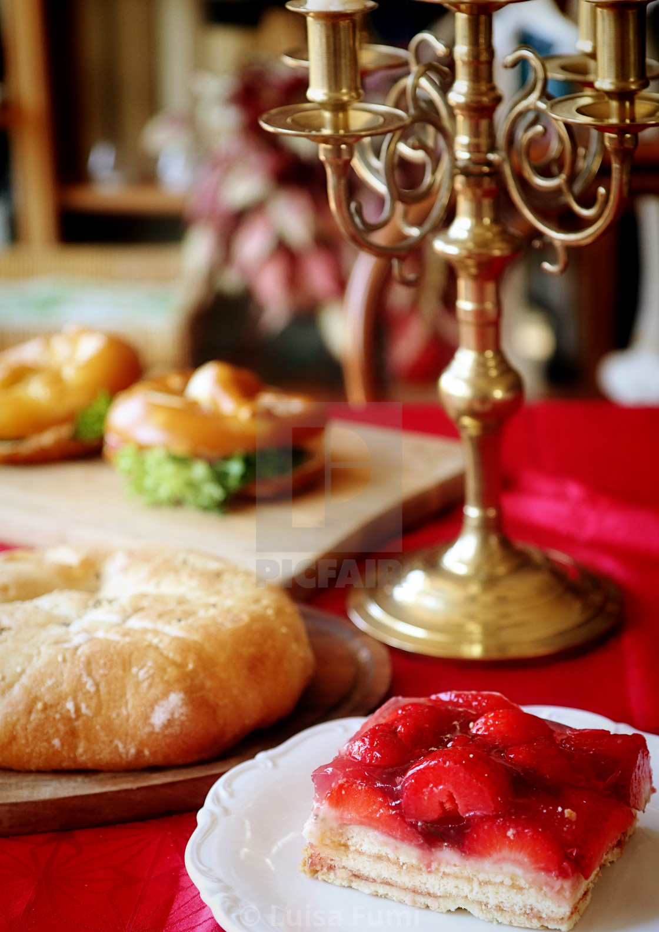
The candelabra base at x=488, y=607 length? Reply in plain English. The span of the candelabra base at x=488, y=607 along its longest direction is 12.0 cm.
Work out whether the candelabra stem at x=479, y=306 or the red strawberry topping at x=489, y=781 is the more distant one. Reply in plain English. Comparing the red strawberry topping at x=489, y=781 and the candelabra stem at x=479, y=306, the more distant object is the candelabra stem.
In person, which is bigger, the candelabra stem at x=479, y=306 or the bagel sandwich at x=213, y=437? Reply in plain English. Judging true size, the larger of the candelabra stem at x=479, y=306 and the bagel sandwich at x=213, y=437 is the candelabra stem.
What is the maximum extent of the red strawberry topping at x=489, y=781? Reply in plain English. Measured end to end, the red strawberry topping at x=489, y=781 is approximately 11.0 cm.
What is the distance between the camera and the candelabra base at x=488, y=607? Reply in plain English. The camera's distance to the candelabra base at x=488, y=607 comes out to 69.1 cm.
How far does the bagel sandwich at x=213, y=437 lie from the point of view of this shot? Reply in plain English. As far as I can tell, the bagel sandwich at x=213, y=437 is 84.0 cm from the camera.
